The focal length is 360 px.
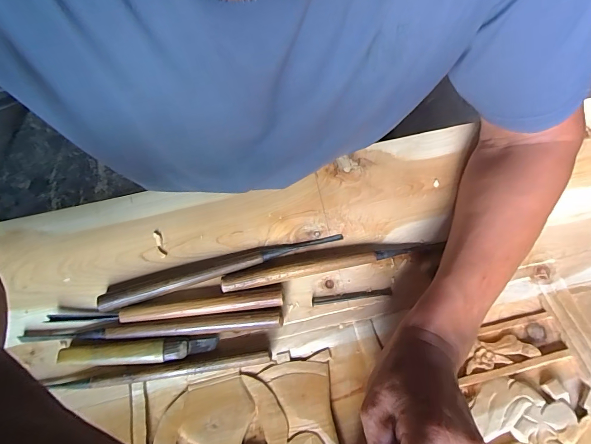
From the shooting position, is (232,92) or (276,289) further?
(276,289)

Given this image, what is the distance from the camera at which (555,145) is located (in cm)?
31.0

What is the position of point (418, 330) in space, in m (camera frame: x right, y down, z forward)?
(0.101, 0.088, 0.291)

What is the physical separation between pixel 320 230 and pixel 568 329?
10.06 inches

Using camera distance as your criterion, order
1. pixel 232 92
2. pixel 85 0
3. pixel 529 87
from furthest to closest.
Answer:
pixel 529 87 > pixel 232 92 > pixel 85 0

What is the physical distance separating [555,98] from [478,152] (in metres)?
0.087

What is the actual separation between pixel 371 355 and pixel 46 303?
0.324 m

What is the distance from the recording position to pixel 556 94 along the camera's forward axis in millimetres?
286

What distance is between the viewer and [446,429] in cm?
21.8

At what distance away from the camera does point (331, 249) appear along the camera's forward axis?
37.9cm

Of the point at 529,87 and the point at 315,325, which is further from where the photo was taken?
the point at 315,325

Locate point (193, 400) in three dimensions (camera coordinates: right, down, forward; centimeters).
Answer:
(-9.3, 16.2, 32.3)

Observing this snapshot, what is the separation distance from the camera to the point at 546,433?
0.293 m

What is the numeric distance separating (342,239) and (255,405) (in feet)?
0.590

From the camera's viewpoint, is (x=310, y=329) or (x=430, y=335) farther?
(x=310, y=329)

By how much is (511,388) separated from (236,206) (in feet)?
1.010

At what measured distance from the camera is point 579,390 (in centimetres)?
31.5

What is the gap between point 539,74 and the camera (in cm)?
27.5

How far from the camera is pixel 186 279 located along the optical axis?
0.351 metres

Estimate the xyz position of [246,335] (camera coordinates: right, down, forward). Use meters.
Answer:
(-0.048, 0.113, 0.351)

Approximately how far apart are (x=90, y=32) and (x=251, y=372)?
0.965 feet

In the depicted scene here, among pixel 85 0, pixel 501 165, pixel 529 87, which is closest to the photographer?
pixel 85 0

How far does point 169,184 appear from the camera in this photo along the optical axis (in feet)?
1.190
